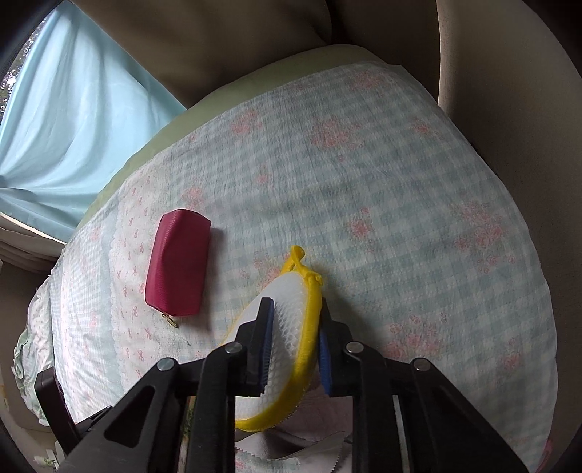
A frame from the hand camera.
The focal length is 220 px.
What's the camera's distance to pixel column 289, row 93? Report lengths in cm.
23.9

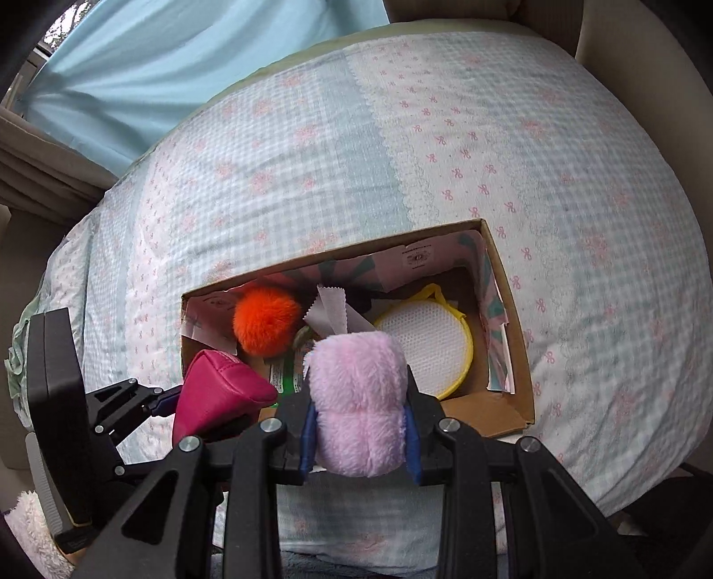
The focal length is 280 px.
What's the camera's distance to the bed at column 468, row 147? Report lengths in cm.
30.8

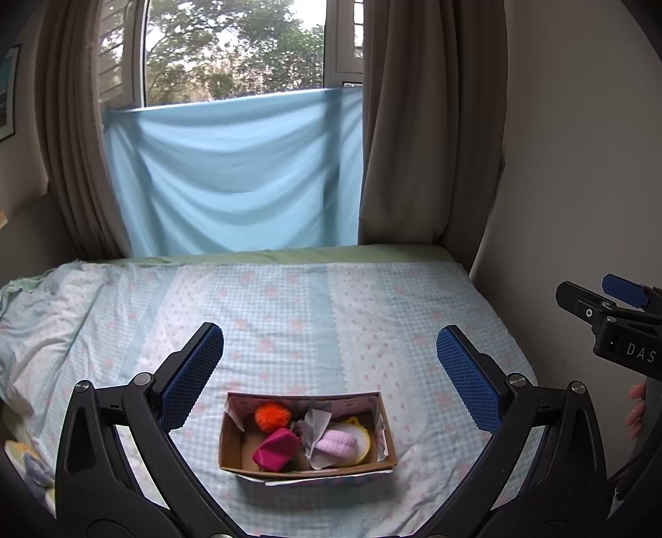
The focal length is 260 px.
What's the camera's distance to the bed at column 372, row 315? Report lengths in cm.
75.6

